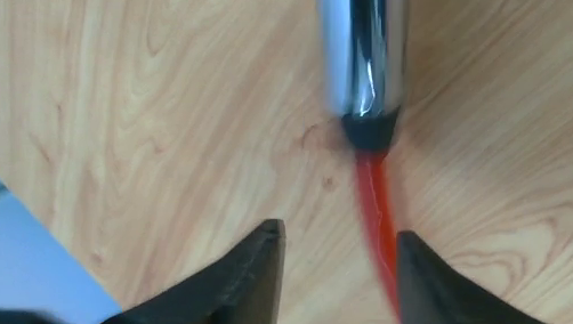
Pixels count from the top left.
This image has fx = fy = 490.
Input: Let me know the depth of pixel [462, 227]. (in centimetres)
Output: 17.7 centimetres
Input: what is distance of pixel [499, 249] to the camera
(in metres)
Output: 0.171 metres
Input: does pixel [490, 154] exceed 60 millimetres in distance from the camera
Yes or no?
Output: yes
